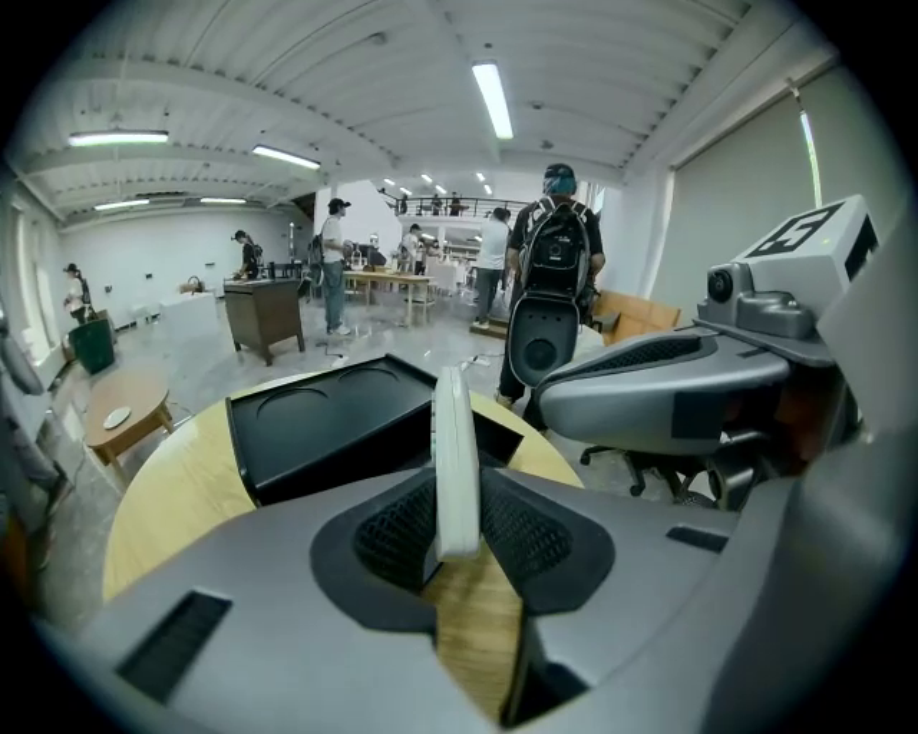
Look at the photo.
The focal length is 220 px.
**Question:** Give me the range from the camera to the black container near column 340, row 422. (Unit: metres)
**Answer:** It's 0.210 m away.

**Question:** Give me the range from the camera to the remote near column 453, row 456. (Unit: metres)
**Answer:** It's 0.098 m away.

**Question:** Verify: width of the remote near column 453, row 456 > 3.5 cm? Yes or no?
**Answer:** No

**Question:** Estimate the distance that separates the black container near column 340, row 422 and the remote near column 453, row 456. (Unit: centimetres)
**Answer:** 16.6 cm or so.

